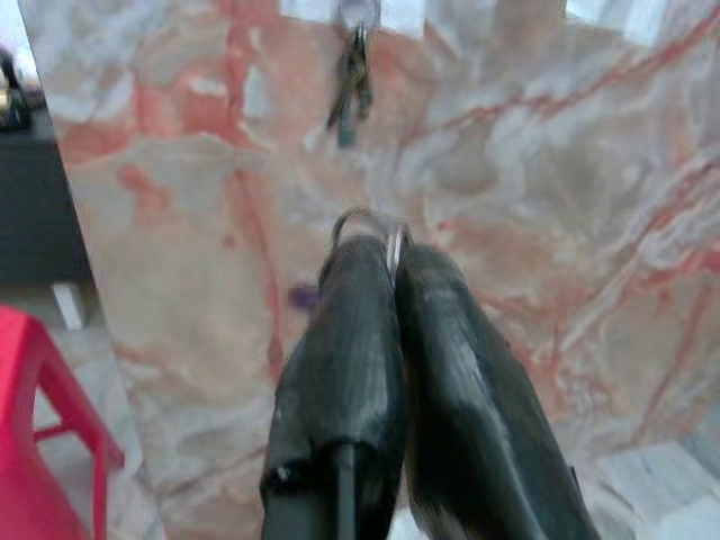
<question>Say the depth of the surface at (671,488).</question>
<answer>The camera is 976 mm from the surface at (671,488).</answer>
<question>Say the depth of the surface at (646,174).</question>
<answer>The camera is 465 mm from the surface at (646,174).</answer>
<question>Say the depth of the surface at (111,129).</question>
<answer>The camera is 306 mm from the surface at (111,129).</answer>
<question>Say the depth of the surface at (555,276).</question>
<answer>The camera is 500 mm from the surface at (555,276).</answer>
<question>Say the depth of the surface at (208,354).</question>
<answer>The camera is 422 mm from the surface at (208,354).</answer>
<question>Say the depth of the surface at (416,172).</question>
<answer>The camera is 387 mm from the surface at (416,172).</answer>
<question>depth from camera for the surface at (579,277)</question>
<answer>Around 513 mm.</answer>
